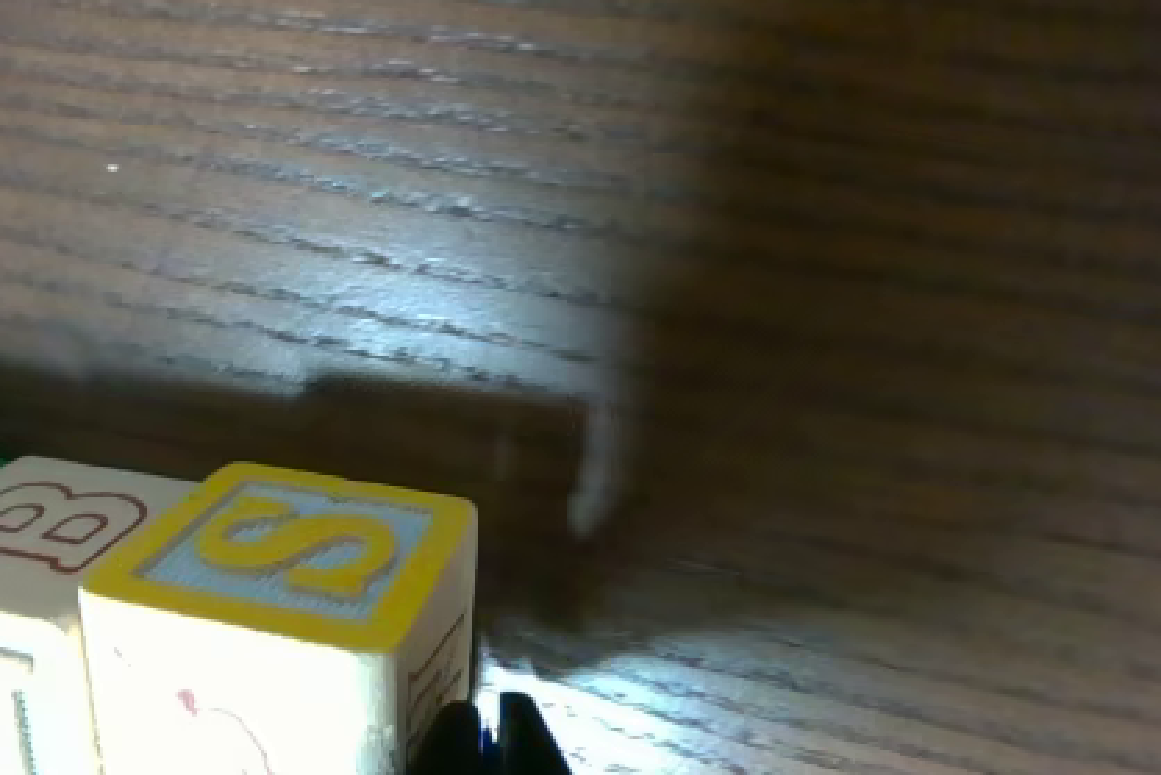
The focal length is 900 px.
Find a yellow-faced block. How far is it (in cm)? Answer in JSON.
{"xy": [276, 612], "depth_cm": 7.5}
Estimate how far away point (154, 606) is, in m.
0.08
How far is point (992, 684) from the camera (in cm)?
9.0
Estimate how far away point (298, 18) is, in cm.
8.4
